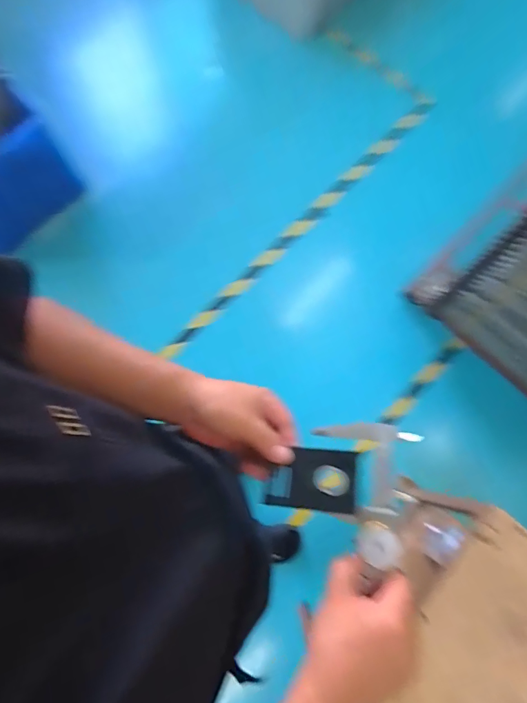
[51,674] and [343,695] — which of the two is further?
[343,695]

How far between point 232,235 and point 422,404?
4.018ft

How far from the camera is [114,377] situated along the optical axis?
388mm

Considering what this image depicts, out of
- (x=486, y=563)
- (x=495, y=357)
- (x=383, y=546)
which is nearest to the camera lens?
(x=383, y=546)

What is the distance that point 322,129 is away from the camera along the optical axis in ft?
5.76

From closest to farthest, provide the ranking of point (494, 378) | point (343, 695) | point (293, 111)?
point (343, 695) < point (494, 378) < point (293, 111)

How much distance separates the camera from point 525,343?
108.9 cm

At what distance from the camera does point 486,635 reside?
66.3 cm

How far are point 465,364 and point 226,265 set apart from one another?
1277mm

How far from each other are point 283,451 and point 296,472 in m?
0.02

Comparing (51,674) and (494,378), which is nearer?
(51,674)

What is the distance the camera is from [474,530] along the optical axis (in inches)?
27.71

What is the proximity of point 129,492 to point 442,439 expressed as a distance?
1328 mm

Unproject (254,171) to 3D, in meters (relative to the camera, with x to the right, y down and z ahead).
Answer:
(-0.041, -0.804, 1.855)

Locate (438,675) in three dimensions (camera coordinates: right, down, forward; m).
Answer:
(0.300, 0.558, 0.672)

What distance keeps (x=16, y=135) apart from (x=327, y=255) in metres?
1.00

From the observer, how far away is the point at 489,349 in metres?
1.18

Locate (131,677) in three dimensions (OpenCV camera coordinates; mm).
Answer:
(-71, 174, 212)

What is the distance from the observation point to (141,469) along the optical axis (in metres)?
0.32

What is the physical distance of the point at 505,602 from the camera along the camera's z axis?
674 millimetres

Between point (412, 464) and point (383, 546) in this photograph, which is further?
point (412, 464)

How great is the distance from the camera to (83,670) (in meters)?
0.19

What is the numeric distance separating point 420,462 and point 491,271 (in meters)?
0.71
